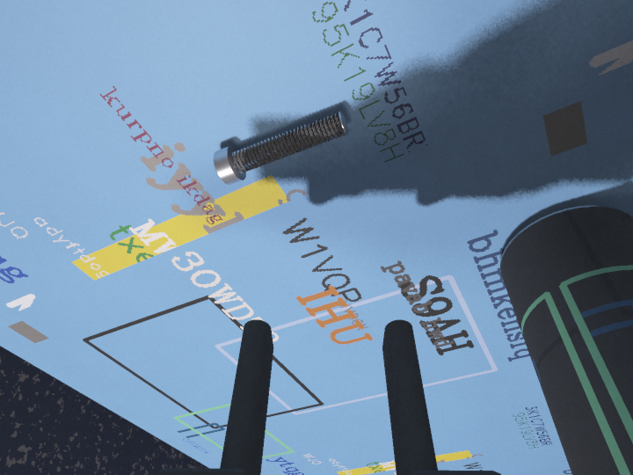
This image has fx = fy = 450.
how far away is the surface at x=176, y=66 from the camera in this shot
about 14.0 centimetres
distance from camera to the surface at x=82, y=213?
about 18.2 centimetres
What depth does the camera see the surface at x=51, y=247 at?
about 19.7 centimetres
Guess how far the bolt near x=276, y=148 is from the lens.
about 14.8 centimetres
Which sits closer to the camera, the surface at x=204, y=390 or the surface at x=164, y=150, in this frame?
the surface at x=164, y=150
